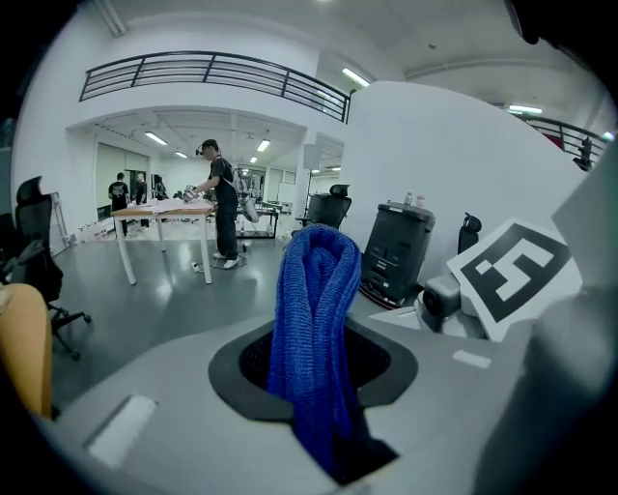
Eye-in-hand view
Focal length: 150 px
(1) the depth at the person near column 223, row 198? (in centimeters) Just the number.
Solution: 153.2
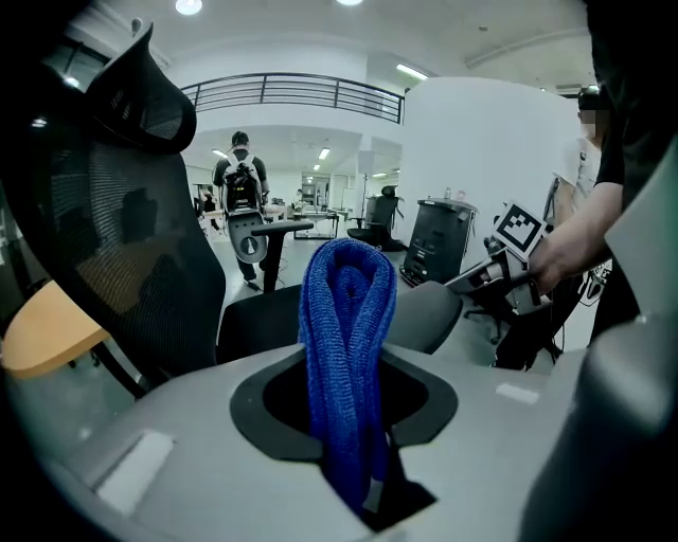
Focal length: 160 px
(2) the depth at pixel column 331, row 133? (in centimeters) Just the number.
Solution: 289.1
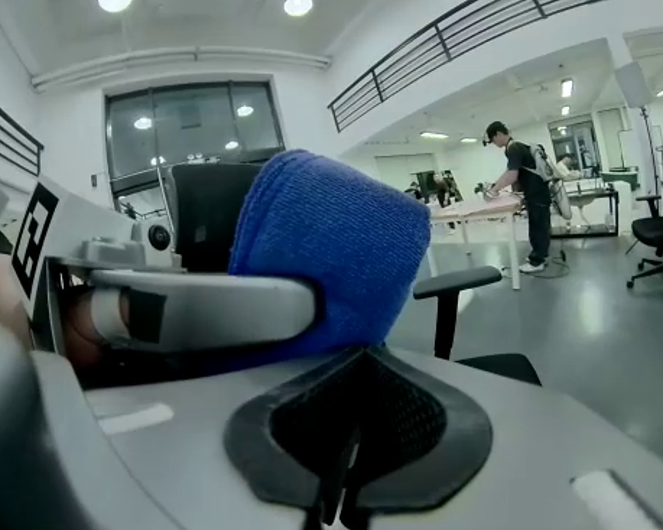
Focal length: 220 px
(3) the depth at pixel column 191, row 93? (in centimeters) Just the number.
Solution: 337.8
